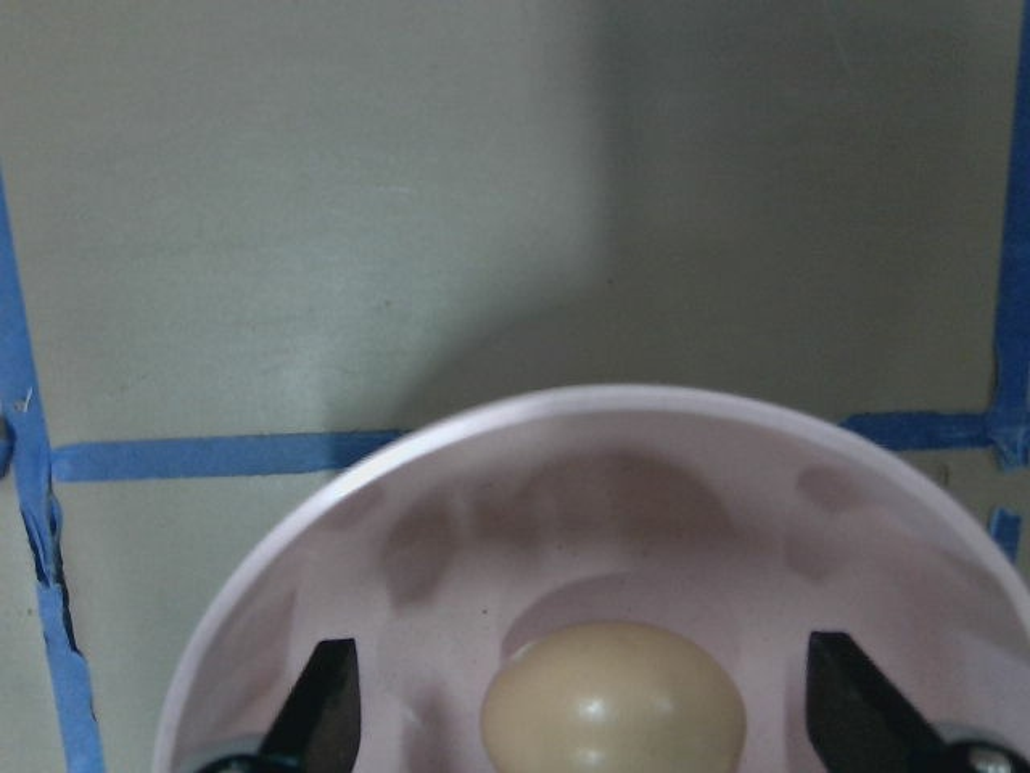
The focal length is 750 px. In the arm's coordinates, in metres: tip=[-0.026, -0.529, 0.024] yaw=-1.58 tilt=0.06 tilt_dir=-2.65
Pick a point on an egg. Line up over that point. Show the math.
Egg: pixel (599, 696)
Where the gripper would land: (577, 657)
Offset right in the image ≈ 0.004 m
Offset up in the image ≈ -0.005 m
Image right, in the arm's axes = (cos(yaw), sin(yaw)) = (cos(-1.58), sin(-1.58)) = (-0.009, -1.000)
Image up, in the arm's axes = (-sin(yaw), cos(yaw)) = (1.000, -0.009)
Move = offset right × image right + offset up × image up = 0.004 × (-0.009, -1.000) + (-0.005) × (1.000, -0.009) = (-0.005, -0.004) m
Target = tip + move = (-0.026, -0.529) + (-0.005, -0.004) = (-0.031, -0.533) m
Distance to move = √((-0.005)² + (-0.004)²) = 0.006 m
Lined up to begin with (within 0.02 m)? 0.006 < 0.02, so yes
